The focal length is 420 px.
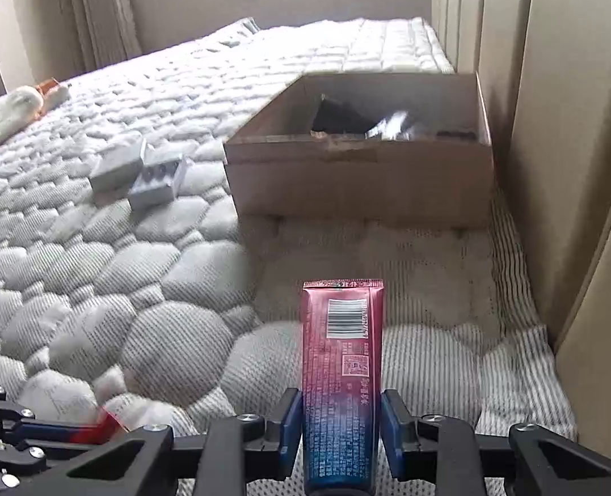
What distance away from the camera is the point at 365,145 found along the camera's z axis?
0.281m

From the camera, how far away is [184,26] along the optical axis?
84.31 inches

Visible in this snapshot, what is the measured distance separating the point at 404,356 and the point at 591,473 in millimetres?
156

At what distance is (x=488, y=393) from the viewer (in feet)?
0.616

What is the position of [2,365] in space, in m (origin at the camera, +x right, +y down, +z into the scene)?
(-0.229, 0.078, 0.248)

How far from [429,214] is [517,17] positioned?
0.184m

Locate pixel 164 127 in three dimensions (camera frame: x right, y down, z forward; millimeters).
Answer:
(-213, -184, 598)

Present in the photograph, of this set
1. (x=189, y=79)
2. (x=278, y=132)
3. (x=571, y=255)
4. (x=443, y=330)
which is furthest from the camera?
(x=189, y=79)

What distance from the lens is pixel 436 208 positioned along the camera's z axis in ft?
0.964

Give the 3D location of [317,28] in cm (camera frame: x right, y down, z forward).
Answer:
(2.6, -67.8, 117.5)

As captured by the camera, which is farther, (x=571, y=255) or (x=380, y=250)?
(x=380, y=250)

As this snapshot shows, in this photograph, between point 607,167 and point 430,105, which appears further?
point 430,105

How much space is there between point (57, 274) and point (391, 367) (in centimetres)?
29.7

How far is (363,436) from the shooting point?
0.400ft

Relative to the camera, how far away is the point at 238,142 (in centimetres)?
31.1

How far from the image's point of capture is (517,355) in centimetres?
20.8

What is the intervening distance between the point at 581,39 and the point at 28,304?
1.396ft

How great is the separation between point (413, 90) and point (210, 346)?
33.8cm

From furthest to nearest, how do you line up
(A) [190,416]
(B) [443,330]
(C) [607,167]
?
1. (B) [443,330]
2. (A) [190,416]
3. (C) [607,167]

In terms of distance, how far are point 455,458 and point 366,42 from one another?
1008mm

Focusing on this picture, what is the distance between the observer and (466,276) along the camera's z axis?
0.263 metres

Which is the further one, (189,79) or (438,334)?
(189,79)

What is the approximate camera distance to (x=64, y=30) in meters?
2.029
